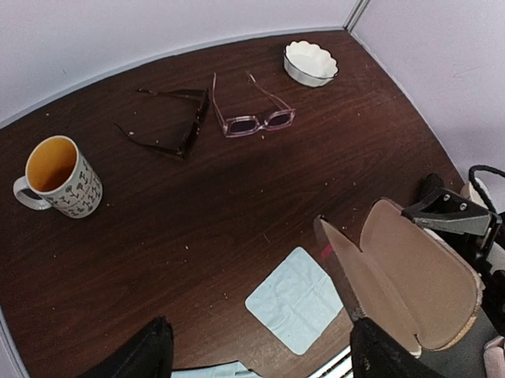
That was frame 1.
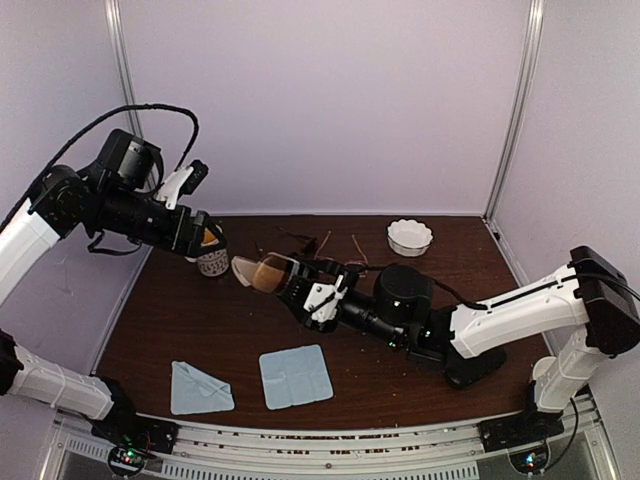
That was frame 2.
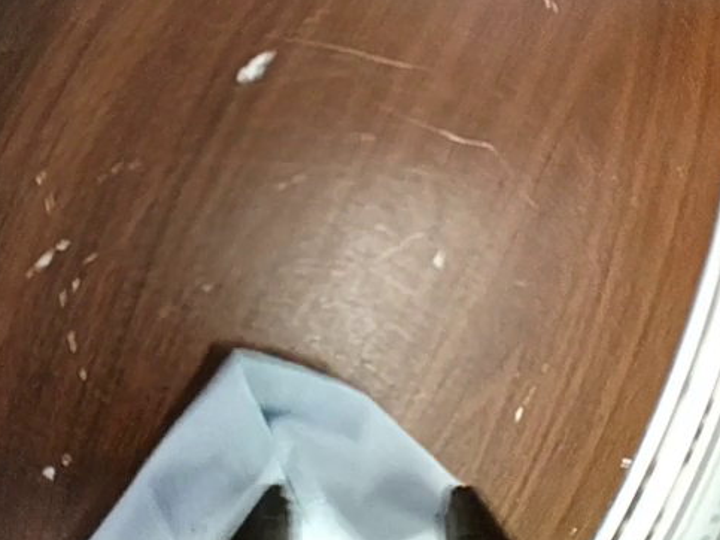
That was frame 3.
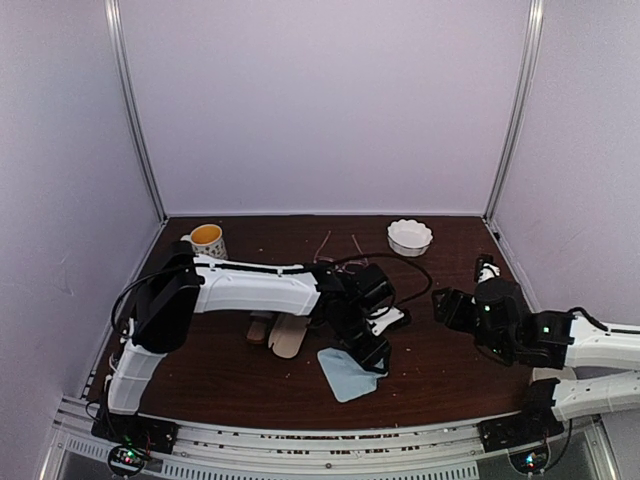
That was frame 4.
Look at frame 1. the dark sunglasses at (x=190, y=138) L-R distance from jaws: left by 4.9 inches
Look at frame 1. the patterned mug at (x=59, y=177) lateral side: left
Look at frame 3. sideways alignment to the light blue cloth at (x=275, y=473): left by 0.9 inches
